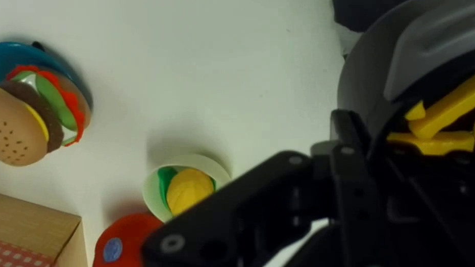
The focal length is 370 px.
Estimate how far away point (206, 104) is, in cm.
31.1
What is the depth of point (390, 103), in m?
0.134
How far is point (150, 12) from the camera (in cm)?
27.7
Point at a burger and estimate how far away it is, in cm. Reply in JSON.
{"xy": [29, 112], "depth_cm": 27.2}
